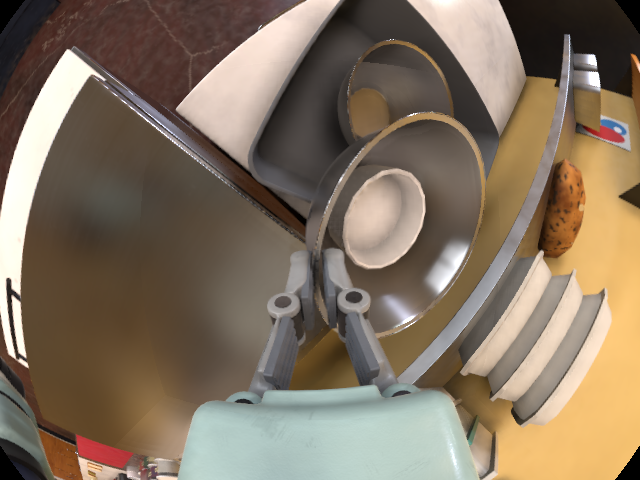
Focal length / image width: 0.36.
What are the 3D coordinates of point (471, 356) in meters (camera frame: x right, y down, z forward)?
(0.199, 0.153, 0.228)

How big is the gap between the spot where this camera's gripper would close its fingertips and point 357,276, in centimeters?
11.7

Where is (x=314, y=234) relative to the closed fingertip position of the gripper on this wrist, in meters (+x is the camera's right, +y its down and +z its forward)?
(-0.003, -0.026, 0.003)

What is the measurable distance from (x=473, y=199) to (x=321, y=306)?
0.19 m

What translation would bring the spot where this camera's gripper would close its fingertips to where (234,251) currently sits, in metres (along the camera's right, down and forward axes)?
(-0.097, -0.010, 0.115)

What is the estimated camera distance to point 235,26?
775 millimetres

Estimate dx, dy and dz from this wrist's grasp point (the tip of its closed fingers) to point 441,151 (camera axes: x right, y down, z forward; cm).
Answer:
(11.5, -10.6, 5.0)

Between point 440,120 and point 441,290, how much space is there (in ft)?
0.57

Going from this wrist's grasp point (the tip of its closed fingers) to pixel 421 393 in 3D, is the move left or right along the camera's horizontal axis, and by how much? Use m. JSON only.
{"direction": "right", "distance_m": 0.027}

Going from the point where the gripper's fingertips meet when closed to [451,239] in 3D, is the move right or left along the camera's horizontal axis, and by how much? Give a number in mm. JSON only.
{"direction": "right", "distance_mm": 150}

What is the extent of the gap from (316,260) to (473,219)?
18.5cm

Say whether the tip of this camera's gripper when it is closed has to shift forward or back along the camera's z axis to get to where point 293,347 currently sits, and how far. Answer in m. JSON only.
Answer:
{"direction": "back", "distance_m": 0.042}

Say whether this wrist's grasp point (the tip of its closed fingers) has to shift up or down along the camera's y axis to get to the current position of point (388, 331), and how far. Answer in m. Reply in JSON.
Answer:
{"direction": "down", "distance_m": 0.064}

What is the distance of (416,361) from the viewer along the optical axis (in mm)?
256

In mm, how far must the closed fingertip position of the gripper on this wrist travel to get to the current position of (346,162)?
70

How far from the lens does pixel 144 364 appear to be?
246 millimetres

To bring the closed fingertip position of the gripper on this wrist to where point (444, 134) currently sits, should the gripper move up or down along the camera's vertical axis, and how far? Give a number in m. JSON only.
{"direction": "up", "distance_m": 0.109}

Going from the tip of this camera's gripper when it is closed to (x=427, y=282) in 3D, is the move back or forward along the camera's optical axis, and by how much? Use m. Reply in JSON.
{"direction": "forward", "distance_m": 0.102}

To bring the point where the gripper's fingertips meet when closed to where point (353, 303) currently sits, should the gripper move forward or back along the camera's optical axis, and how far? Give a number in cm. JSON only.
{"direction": "back", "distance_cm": 3.9}

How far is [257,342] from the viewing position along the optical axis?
0.32 metres
